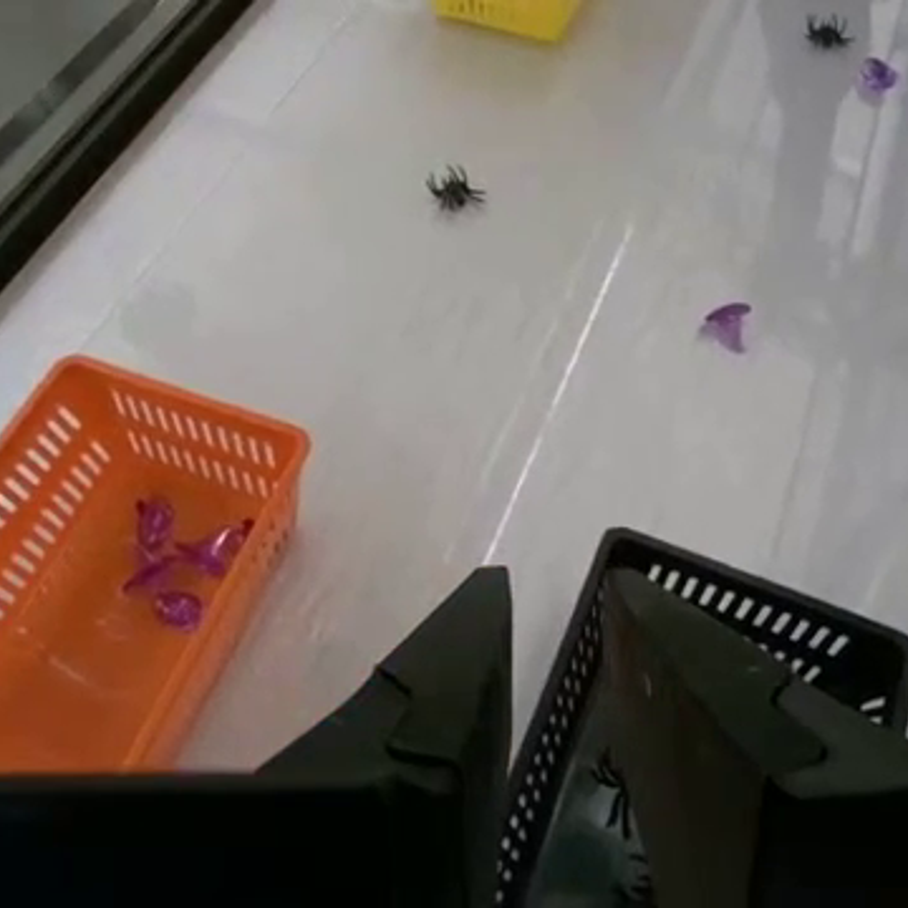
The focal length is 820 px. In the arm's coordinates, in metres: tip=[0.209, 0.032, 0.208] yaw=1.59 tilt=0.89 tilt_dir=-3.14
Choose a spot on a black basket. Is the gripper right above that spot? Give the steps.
Black basket: pixel (843, 651)
Spot straight below the gripper: (503, 823)
Error right in the picture: about 0.119 m
Error up in the picture: about 0.051 m
Picture right, in the arm's axes = (cos(yaw), sin(yaw)) = (cos(1.59), sin(1.59)) = (-0.019, 1.000)
Picture up, in the arm's axes = (-sin(yaw), cos(yaw)) = (-1.000, -0.019)
Move = error right * picture right + error up * picture up = 0.119 * (-0.019, 1.000) + 0.051 * (-1.000, -0.019) = (-0.053, 0.118) m
Goal = tip + move = (0.209, 0.032) + (-0.053, 0.118) = (0.156, 0.150) m
Distance to move = sqrt((-0.053)^2 + 0.118^2) = 0.129 m
Lined up (within 0.02 m)? 0.129 >= 0.02, so no
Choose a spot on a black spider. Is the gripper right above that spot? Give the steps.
Black spider: pixel (452, 192)
Spot straight below the gripper: (503, 823)
Error right in the picture: about -0.025 m
Error up in the picture: about 0.318 m
Picture right, in the arm's axes = (cos(yaw), sin(yaw)) = (cos(1.59), sin(1.59)) = (-0.019, 1.000)
Picture up, in the arm's axes = (-sin(yaw), cos(yaw)) = (-1.000, -0.019)
Move = error right * picture right + error up * picture up = -0.025 * (-0.019, 1.000) + 0.318 * (-1.000, -0.019) = (-0.318, -0.031) m
Goal = tip + move = (0.209, 0.032) + (-0.318, -0.031) = (-0.109, 0.001) m
Distance to move = sqrt((-0.318)^2 + (-0.031)^2) = 0.320 m
Lined up (within 0.02 m)? 0.320 >= 0.02, so no
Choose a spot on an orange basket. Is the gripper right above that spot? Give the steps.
Orange basket: pixel (3, 669)
Spot straight below the gripper: (503, 823)
Error right in the picture: about -0.196 m
Error up in the picture: about 0.054 m
Picture right, in the arm's axes = (cos(yaw), sin(yaw)) = (cos(1.59), sin(1.59)) = (-0.019, 1.000)
Picture up, in the arm's axes = (-sin(yaw), cos(yaw)) = (-1.000, -0.019)
Move = error right * picture right + error up * picture up = -0.196 * (-0.019, 1.000) + 0.054 * (-1.000, -0.019) = (-0.050, -0.197) m
Goal = tip + move = (0.209, 0.032) + (-0.050, -0.197) = (0.159, -0.165) m
Distance to move = sqrt((-0.050)^2 + (-0.197)^2) = 0.203 m
Lined up (within 0.02 m)? 0.203 >= 0.02, so no
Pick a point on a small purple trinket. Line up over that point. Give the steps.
Small purple trinket: pixel (725, 319)
Spot straight below the gripper: (503, 823)
Error right in the picture: about 0.112 m
Error up in the picture: about 0.232 m
Picture right, in the arm's axes = (cos(yaw), sin(yaw)) = (cos(1.59), sin(1.59)) = (-0.019, 1.000)
Picture up, in the arm's axes = (-sin(yaw), cos(yaw)) = (-1.000, -0.019)
Move = error right * picture right + error up * picture up = 0.112 * (-0.019, 1.000) + 0.232 * (-1.000, -0.019) = (-0.234, 0.108) m
Goal = tip + move = (0.209, 0.032) + (-0.234, 0.108) = (-0.025, 0.140) m
Distance to move = sqrt((-0.234)^2 + 0.108^2) = 0.258 m
Lined up already (within 0.02 m)? 0.258 >= 0.02, so no
